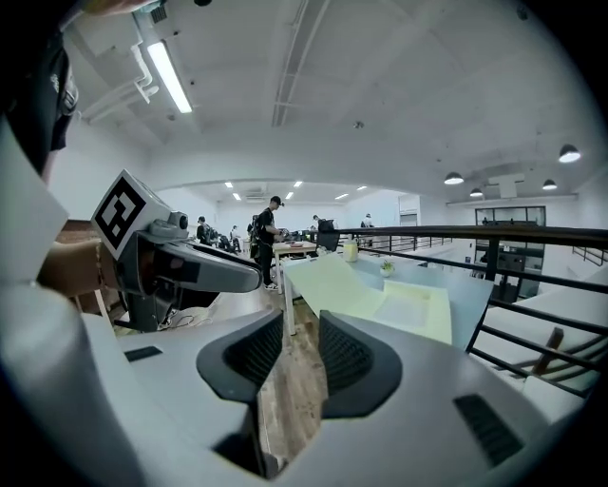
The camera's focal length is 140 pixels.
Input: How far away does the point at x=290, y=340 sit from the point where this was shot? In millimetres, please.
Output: 1247 millimetres.
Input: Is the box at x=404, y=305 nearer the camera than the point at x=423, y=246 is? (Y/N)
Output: Y.
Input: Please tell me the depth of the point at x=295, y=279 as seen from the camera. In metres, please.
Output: 0.488 metres.
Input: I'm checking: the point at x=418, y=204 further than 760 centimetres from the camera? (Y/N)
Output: N.
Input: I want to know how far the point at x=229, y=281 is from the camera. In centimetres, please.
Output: 12.5 centimetres.
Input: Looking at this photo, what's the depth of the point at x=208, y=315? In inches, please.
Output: 62.5 inches.
